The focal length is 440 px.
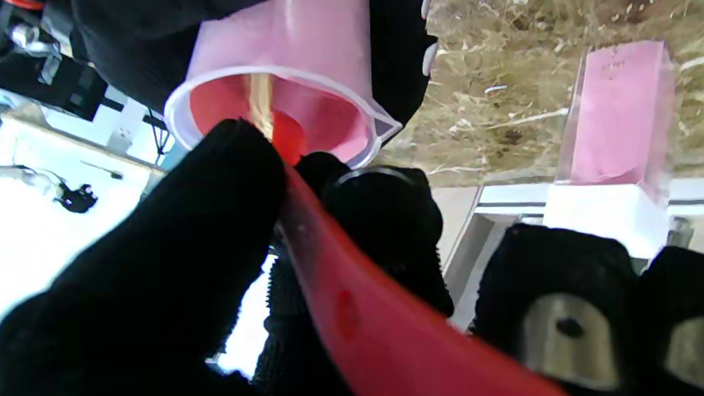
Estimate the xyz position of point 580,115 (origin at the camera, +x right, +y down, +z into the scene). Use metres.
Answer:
(0.154, -0.056, 0.279)

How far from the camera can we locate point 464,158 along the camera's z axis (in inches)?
22.60

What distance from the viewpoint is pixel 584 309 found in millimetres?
60

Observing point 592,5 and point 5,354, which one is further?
point 592,5

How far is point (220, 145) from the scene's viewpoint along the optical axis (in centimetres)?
8.7

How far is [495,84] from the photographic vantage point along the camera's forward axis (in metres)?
0.37

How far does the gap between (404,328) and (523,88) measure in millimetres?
353

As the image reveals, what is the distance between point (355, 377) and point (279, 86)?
0.10 m

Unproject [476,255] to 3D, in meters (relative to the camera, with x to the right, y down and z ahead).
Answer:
(0.198, 0.090, 0.668)

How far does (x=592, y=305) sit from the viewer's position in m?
0.06

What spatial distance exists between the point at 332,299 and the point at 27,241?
9.828ft

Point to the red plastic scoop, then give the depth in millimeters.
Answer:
(390, 338), 62 millimeters

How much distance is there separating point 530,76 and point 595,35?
0.07 m

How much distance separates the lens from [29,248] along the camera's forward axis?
8.237 feet

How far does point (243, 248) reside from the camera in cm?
7.9

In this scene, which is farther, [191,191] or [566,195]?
[566,195]

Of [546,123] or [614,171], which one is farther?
[546,123]

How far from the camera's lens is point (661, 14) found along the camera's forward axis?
243mm
